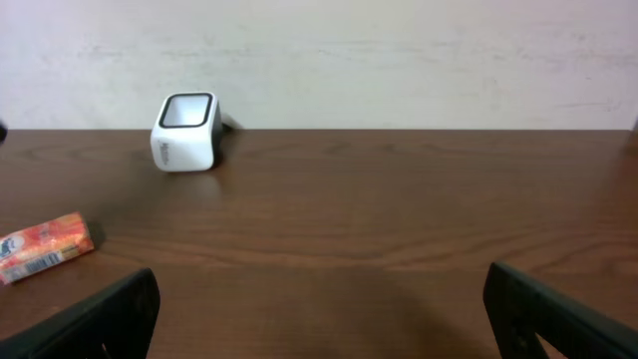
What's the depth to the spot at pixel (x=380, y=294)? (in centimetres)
From the lens, the spot at pixel (x=380, y=294) is about 28.7 cm away.
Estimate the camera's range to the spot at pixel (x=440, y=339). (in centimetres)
From where the picture was taken, the spot at pixel (x=440, y=339) is about 24.9 cm away.
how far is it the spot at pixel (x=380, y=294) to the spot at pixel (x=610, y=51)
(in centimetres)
The direct distance between the spot at pixel (x=380, y=294) and the spot at pixel (x=610, y=51) works out to 57.9 cm.
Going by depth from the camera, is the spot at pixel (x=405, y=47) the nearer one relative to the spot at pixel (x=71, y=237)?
no
